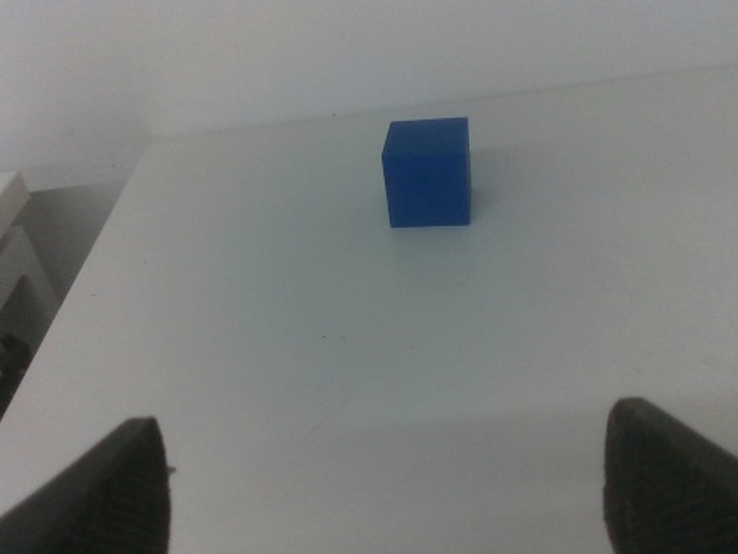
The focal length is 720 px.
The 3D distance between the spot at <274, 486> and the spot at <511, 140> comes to 13.0 inches.
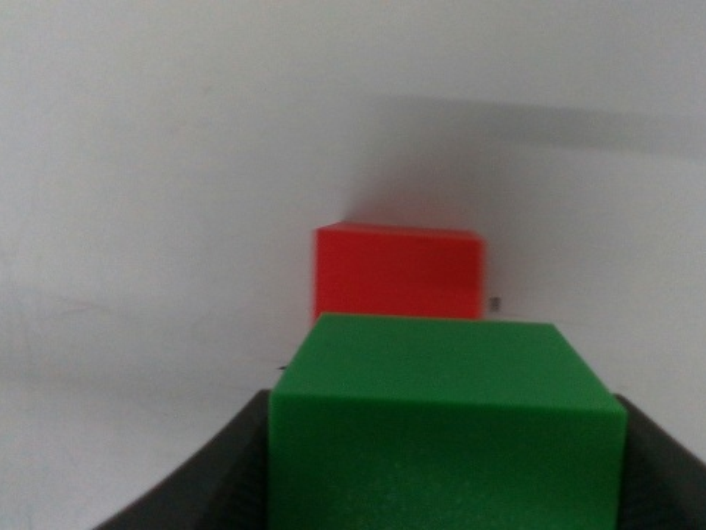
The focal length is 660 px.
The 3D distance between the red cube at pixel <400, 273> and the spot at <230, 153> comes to 3.6 inches.
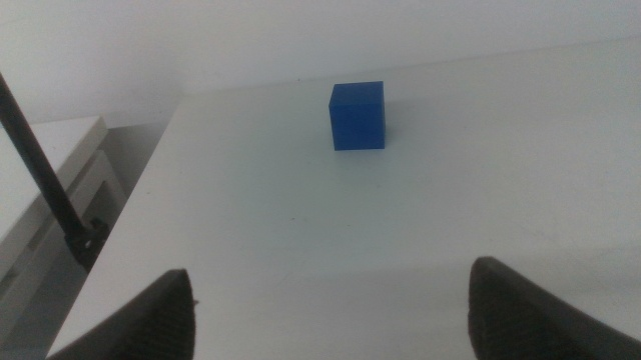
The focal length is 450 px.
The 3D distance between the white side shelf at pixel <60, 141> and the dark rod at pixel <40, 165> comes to 5.4 inches.
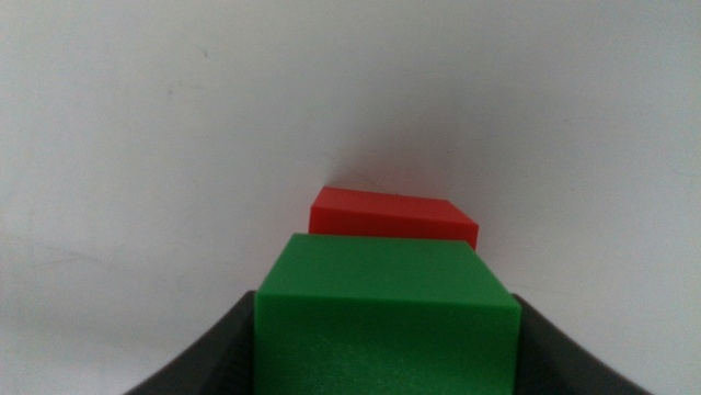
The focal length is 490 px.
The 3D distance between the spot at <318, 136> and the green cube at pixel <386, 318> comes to 4.2 inches.
